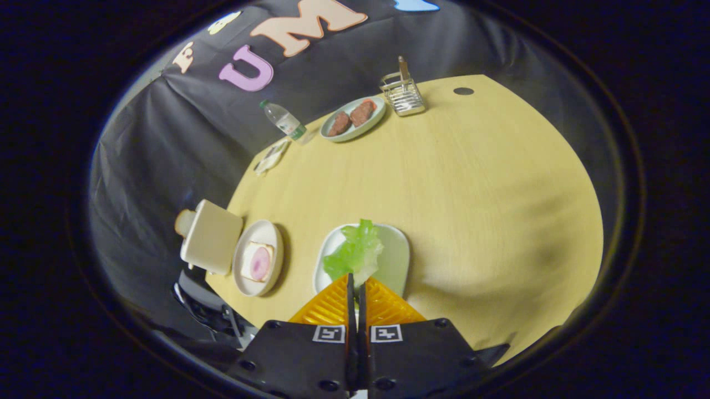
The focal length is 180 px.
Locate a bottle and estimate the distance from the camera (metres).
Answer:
(283,121), 0.486 metres

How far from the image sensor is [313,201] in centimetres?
39.2

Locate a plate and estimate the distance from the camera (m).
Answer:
[244,250], 0.417 m

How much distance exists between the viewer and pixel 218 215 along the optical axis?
43.9 centimetres

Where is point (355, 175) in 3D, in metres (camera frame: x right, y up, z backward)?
(-0.009, 0.074, -0.368)

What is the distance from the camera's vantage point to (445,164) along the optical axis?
0.276m

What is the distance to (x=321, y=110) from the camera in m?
0.719

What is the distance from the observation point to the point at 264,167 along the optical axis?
637 millimetres

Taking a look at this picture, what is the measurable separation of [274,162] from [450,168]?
0.593m

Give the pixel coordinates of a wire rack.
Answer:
[404, 94]

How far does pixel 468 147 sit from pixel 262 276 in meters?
0.500

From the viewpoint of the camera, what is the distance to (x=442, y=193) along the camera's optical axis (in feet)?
0.832

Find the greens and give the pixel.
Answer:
(355, 251)

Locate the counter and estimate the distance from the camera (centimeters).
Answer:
[471, 182], 23.6 centimeters

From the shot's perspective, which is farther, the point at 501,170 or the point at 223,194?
the point at 223,194

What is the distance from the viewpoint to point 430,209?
0.822 feet

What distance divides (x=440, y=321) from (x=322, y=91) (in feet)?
2.841

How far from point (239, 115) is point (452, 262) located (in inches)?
44.67

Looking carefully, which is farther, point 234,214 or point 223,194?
point 223,194

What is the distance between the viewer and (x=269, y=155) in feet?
2.217

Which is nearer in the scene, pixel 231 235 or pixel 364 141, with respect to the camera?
pixel 364 141

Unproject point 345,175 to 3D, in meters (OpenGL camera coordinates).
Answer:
(-0.029, 0.076, -0.382)
